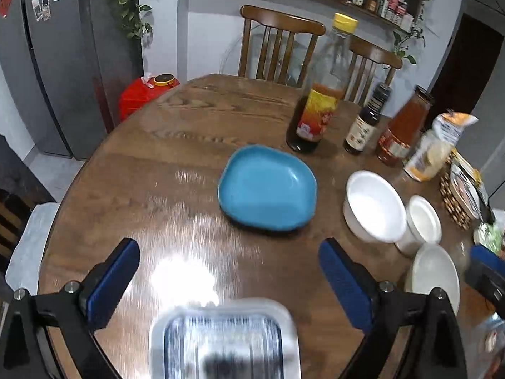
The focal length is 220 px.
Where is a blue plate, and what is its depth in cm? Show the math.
Location: (267, 187)
Edges: (219, 178), (316, 199)
Size in the image = sqrt((316 - 219)**2 + (199 - 178)**2) = 99 px
Real size ~ 13.8 cm
Depth = focal length * real size / size in the image = 220 * 13.8 / 99 = 30.7 cm
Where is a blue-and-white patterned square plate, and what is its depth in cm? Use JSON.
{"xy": [224, 356], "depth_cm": 17.3}
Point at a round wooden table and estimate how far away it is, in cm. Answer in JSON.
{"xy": [167, 144], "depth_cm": 36.0}
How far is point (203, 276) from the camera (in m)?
0.23
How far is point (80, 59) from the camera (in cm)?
70.6
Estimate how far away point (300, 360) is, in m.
0.17
